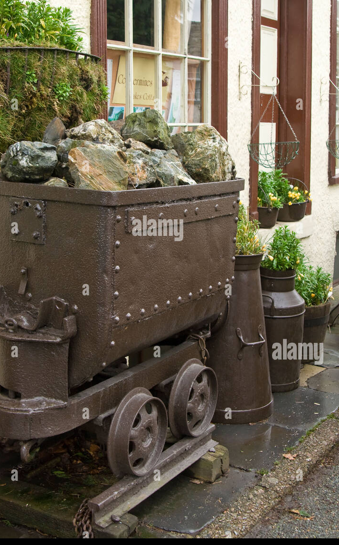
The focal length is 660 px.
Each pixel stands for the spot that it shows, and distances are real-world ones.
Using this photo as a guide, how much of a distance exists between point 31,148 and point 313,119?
476 cm

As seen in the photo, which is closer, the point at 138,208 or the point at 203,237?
the point at 138,208

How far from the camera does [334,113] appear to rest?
23.6 feet

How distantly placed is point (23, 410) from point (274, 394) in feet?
7.81

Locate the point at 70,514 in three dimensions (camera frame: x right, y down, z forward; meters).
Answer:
(-0.41, 0.99, 2.73)

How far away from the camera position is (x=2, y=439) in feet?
9.56

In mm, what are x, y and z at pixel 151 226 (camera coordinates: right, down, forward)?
(-69, -180, 2553)

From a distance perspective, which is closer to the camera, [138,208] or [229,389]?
[138,208]

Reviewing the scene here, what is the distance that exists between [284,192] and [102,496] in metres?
4.10

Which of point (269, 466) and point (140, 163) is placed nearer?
point (140, 163)

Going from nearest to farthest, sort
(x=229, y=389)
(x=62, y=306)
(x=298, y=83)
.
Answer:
(x=62, y=306)
(x=229, y=389)
(x=298, y=83)

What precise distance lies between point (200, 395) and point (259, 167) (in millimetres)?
3418

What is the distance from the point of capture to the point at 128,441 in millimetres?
2605

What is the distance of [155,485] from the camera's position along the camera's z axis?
2828mm

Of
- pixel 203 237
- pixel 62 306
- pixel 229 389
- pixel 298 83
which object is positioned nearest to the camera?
pixel 62 306

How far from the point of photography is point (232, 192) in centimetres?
316

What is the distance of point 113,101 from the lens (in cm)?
414

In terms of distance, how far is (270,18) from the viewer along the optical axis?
6.27 m

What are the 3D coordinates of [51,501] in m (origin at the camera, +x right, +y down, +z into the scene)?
(-0.50, 0.98, 2.84)

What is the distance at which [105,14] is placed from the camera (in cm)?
377

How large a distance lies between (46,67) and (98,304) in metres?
1.10

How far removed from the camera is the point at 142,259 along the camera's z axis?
2.55 metres

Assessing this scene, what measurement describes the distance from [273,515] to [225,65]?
11.1ft
